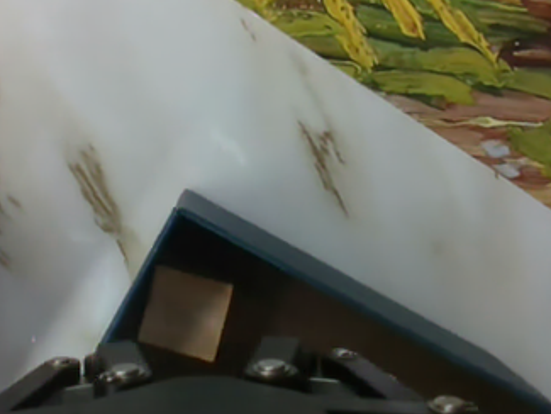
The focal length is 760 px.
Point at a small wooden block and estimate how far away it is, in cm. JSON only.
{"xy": [185, 313], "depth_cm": 29.1}
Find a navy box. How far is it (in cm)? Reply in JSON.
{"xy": [295, 299], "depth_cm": 32.1}
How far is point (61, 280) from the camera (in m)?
0.322
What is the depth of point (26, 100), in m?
0.321
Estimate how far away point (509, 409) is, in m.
0.313
